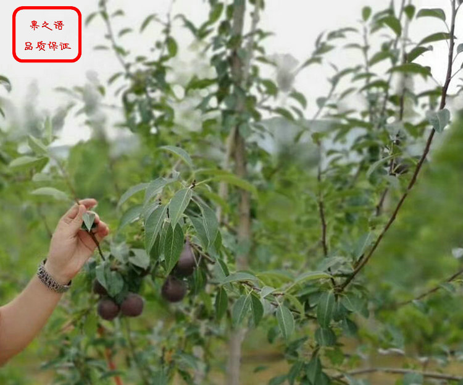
Tell me how long the round fruit on branch at [186, 262] is, end to end. Report lengths in feet. Reply in plain English.
Answer:
Around 0.2 feet long.
Estimate the camera's range to the green leaf at [173, 246]. Report lengths in feet. Reply in plain English.
Answer:
Looks like 5.2 feet.
